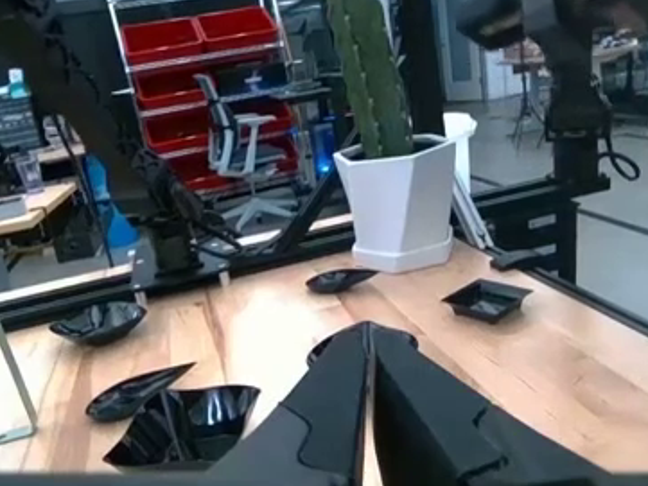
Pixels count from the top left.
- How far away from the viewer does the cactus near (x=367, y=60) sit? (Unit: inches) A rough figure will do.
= 26
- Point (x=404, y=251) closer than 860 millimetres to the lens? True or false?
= True
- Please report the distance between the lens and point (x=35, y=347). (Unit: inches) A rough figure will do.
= 25
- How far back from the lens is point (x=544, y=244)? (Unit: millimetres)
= 895
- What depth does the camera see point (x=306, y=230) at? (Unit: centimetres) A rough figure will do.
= 77
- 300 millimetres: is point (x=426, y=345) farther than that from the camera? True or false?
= True
